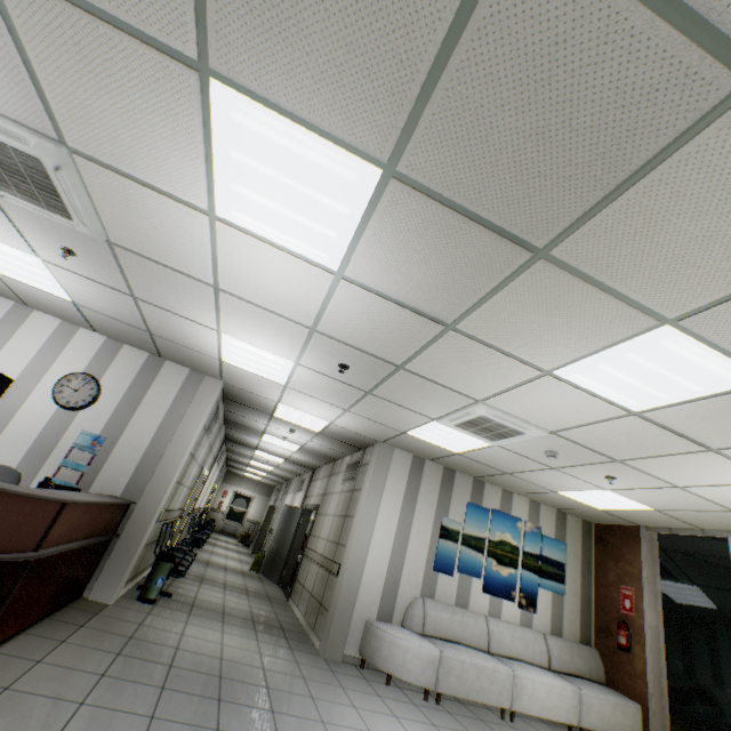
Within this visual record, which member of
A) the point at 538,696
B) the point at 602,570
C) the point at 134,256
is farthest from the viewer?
the point at 602,570

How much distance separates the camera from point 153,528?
5625mm

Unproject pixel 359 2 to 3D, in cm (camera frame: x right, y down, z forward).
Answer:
(-2, -137, 138)

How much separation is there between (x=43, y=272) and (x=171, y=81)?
12.3ft

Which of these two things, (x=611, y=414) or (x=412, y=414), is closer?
(x=611, y=414)

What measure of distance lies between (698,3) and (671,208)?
0.79m

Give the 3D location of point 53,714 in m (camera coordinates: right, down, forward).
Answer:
(-2.08, 2.33, 2.44)

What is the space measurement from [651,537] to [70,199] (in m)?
9.57

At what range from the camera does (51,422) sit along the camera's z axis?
17.1 feet

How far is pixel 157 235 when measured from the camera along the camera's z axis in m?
3.05

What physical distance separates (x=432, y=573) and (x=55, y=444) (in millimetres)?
6115

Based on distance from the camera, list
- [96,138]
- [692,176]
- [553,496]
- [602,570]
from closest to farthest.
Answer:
[692,176]
[96,138]
[553,496]
[602,570]

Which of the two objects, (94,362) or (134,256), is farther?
(94,362)

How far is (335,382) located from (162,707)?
3356mm

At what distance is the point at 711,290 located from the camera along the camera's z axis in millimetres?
2047

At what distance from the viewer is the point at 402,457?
22.3 feet

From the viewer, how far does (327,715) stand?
361 cm

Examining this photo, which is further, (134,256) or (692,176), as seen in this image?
(134,256)

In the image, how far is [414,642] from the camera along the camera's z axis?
16.7 feet

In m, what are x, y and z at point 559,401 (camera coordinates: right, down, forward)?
(1.91, 0.35, 3.60)

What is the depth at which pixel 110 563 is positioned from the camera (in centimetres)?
487

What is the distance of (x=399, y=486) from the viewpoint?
6.58 m

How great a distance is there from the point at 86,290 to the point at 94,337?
1.65 m
